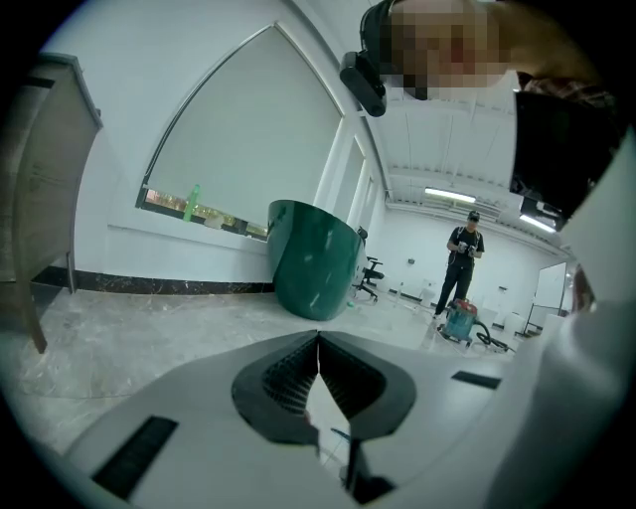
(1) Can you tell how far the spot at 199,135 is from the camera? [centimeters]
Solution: Approx. 68.5 cm
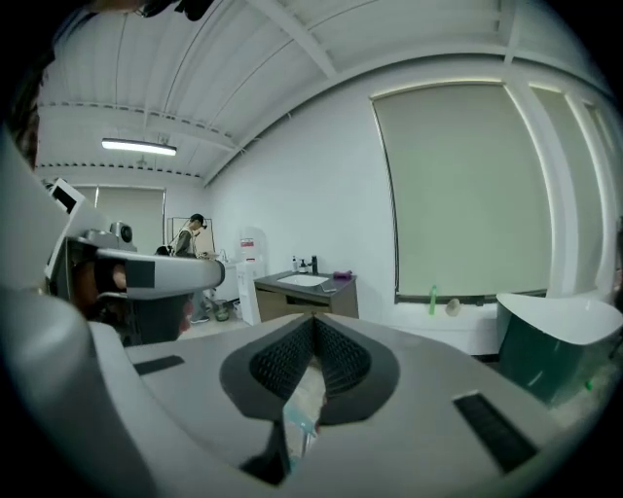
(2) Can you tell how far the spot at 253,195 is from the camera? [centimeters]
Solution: Approx. 212.0 cm
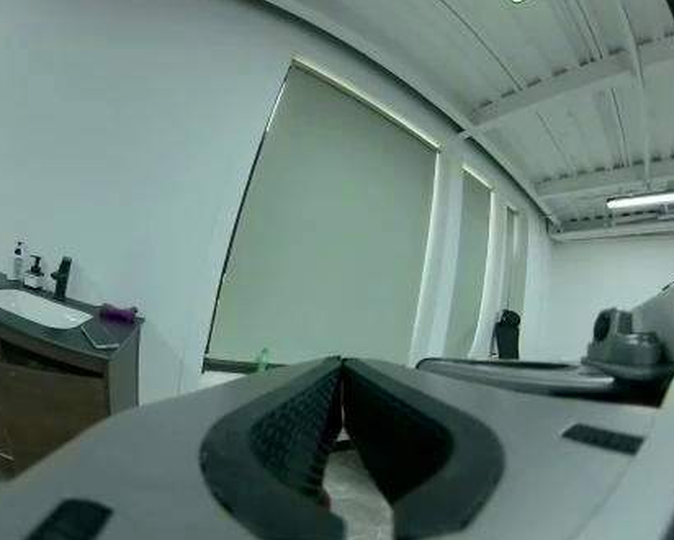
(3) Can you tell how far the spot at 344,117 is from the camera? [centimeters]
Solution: Approx. 164.1 cm
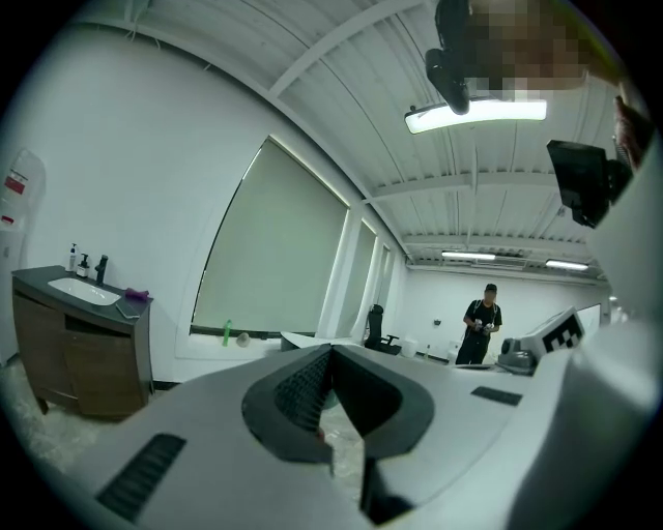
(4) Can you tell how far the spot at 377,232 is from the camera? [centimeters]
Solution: Approx. 309.5 cm
